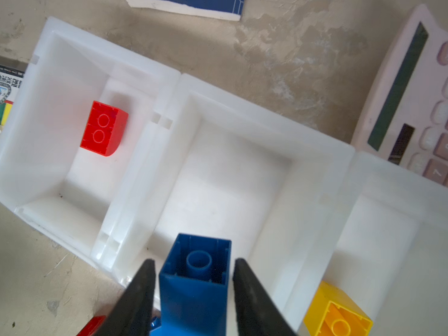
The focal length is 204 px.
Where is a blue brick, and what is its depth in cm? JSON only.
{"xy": [195, 280], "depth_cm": 8.7}
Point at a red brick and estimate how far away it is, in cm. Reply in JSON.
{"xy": [103, 129], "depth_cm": 20.9}
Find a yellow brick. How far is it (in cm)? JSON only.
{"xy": [337, 314], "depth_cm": 15.4}
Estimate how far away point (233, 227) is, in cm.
20.5
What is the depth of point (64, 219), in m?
0.204
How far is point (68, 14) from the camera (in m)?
0.252
